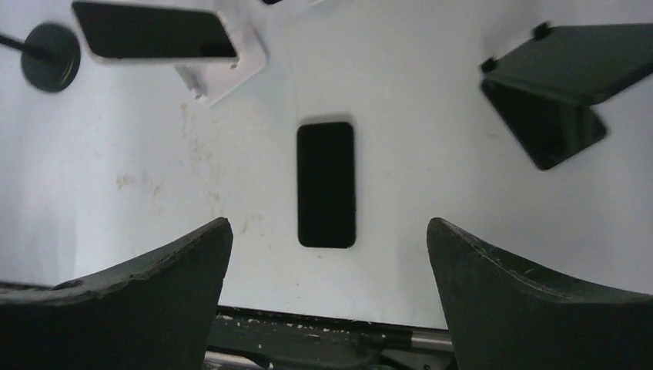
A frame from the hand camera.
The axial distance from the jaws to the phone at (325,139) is 21.1 cm.
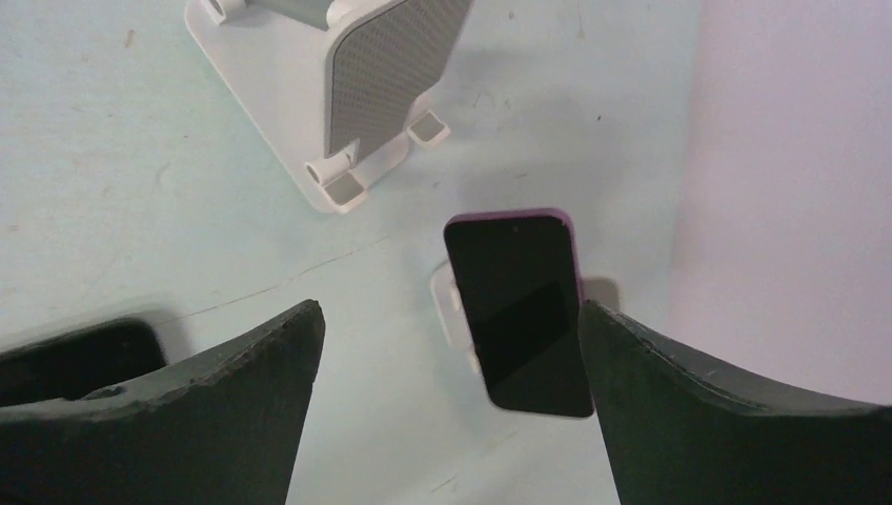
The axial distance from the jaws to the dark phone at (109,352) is 0.7 cm.
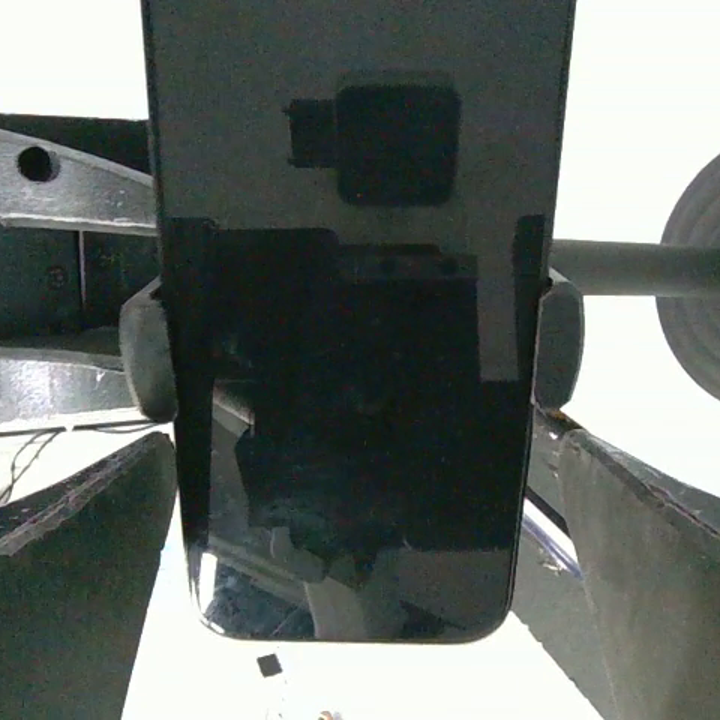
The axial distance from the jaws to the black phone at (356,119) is 1.7 cm.
